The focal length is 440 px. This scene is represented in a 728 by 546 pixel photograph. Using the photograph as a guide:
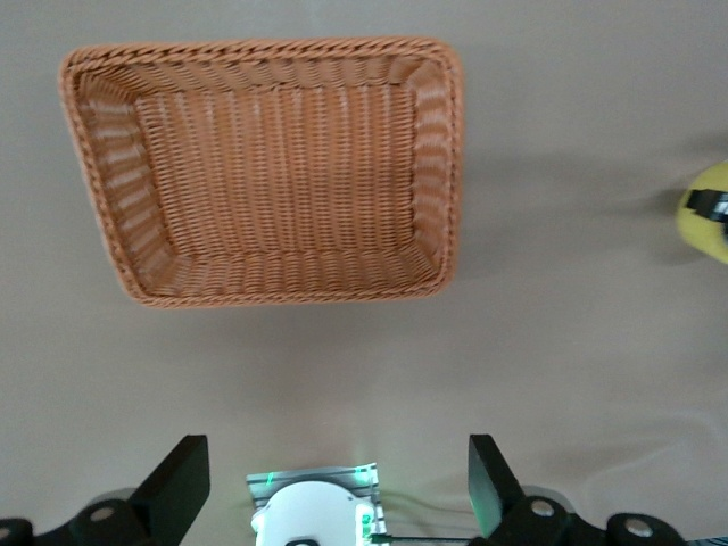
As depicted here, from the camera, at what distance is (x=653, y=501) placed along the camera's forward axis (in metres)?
0.71

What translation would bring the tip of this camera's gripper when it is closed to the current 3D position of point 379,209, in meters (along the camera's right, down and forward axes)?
(0.023, -0.136, 0.315)

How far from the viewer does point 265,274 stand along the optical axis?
0.47m

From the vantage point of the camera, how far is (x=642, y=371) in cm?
59.8

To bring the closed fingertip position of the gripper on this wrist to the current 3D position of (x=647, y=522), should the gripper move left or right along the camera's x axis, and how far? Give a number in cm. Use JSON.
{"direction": "right", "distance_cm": 7.1}

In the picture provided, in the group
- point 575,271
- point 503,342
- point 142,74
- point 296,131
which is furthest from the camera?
point 503,342

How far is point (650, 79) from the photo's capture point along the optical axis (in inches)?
17.40

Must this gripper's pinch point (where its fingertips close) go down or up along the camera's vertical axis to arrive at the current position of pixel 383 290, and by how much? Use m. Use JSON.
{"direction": "up", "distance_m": 0.049}

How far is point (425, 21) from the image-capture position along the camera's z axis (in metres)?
0.41

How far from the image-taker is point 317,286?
18.19 inches

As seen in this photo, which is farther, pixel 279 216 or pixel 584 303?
pixel 584 303

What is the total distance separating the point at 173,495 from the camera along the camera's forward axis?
4.81 inches

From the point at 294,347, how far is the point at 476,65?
378 mm

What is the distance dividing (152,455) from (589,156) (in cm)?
68.1

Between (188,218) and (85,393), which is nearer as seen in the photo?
(188,218)

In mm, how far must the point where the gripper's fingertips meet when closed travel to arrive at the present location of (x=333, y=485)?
558

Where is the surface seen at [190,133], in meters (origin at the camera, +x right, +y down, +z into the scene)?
(-0.177, -0.145, 0.439)

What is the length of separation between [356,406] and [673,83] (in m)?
0.52

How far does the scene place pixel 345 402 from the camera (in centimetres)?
59.5

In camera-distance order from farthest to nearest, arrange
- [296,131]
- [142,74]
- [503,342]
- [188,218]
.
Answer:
[503,342]
[188,218]
[296,131]
[142,74]

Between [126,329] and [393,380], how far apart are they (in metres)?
0.34

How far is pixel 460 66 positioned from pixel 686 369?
524mm

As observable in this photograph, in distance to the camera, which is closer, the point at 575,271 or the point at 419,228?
the point at 419,228

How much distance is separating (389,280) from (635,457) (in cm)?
51.3

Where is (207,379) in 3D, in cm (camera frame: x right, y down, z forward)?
(-20.7, 13.1, 56.9)

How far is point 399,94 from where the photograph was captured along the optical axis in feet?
1.42

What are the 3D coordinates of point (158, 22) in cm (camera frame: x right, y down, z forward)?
(-19.2, -23.5, 40.2)
